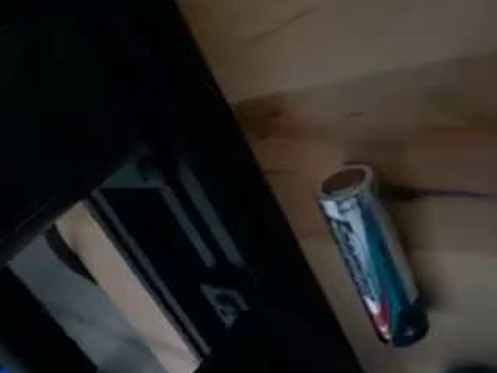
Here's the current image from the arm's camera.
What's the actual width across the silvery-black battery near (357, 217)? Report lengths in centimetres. 1.3
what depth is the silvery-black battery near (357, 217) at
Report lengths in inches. 4.4
